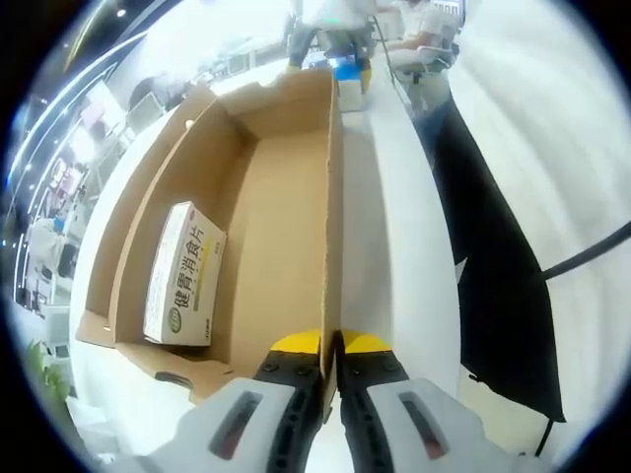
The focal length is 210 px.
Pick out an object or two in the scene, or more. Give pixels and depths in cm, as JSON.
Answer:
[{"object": "shoe box", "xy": [286, 187], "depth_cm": 21.5}]

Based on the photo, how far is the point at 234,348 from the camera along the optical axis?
0.152m

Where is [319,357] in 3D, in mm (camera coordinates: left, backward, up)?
(3, -75, -47)

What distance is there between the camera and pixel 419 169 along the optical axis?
20.0cm

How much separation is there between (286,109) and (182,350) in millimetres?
288

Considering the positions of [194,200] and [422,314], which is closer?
[422,314]

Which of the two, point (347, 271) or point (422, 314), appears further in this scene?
point (347, 271)

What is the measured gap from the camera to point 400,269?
0.534 ft

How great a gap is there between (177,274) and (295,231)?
0.111 m

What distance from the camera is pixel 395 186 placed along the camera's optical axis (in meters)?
0.196

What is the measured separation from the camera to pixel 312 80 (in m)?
0.186

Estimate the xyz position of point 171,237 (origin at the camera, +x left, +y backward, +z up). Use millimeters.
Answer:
(125, -134, 2)

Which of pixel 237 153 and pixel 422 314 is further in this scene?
pixel 237 153

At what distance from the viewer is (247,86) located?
0.614 feet

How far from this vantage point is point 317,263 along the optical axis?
17.4 centimetres

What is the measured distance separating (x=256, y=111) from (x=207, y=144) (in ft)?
0.257

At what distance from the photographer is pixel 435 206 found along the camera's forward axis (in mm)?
180

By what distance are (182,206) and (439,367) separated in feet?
0.809
